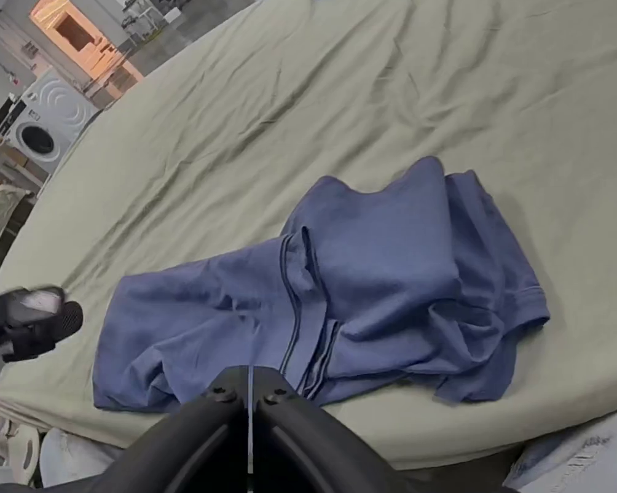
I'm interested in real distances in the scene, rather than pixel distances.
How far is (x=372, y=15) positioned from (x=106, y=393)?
2.103 feet

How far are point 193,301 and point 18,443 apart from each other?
1.230 metres

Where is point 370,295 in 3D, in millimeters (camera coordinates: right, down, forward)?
(38, 29, 210)

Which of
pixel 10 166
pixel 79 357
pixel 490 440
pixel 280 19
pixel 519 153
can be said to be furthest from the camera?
pixel 10 166

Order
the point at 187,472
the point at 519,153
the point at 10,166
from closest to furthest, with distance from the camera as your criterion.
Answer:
the point at 187,472, the point at 519,153, the point at 10,166

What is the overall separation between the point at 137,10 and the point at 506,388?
7.304 meters

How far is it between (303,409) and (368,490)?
29 mm

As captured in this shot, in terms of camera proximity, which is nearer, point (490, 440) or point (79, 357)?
point (490, 440)

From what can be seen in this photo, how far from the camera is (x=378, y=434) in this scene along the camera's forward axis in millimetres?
197

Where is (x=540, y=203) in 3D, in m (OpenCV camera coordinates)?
(0.172, -0.028, 0.224)

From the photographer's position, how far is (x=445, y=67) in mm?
345

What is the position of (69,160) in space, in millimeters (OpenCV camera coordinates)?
(-858, -310, 1034)

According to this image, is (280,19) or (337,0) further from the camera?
(280,19)

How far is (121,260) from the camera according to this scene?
0.439 meters

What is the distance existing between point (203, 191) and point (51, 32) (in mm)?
8107

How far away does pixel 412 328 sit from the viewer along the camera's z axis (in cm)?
20.1

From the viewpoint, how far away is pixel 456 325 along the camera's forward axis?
18.6 centimetres

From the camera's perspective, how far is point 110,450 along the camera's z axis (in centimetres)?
35.7

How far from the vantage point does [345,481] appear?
6.0 cm

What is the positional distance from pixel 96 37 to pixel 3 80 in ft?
7.811

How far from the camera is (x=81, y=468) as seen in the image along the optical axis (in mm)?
327

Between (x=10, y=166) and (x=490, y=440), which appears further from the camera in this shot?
(x=10, y=166)

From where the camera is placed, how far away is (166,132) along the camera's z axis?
2.051 ft
